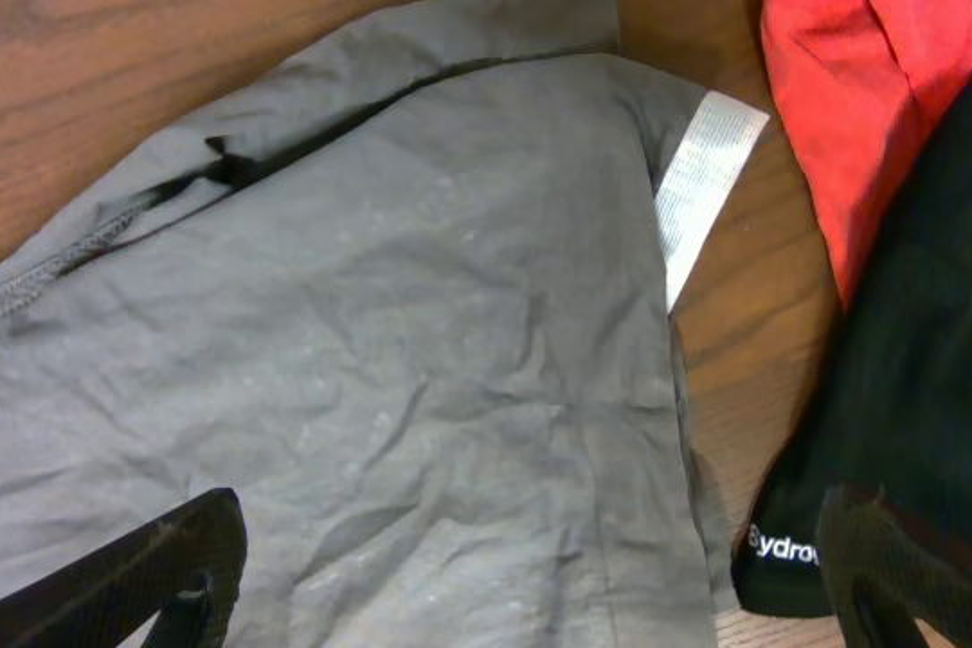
### Is the black garment near (936, 425) beyond where the jaws end up after a 10 inches advance along their pointing direction?
No.

### What is the two-direction offset between the gripper axis and the red garment near (873, 60), in inches? Answer in a sentence.
Jog 5.4 inches to the right and 2.8 inches up.

### In end-effector terms, how much left/right and up/down until the tool tip points at the white logo, in inches? Tell me briefly.
4.4 inches to the right and 5.0 inches down, roughly.

### Should the end effector go left or right so it's aligned with the black garment near (936, 425)? Tell me briefly.
Right for the black garment near (936, 425).

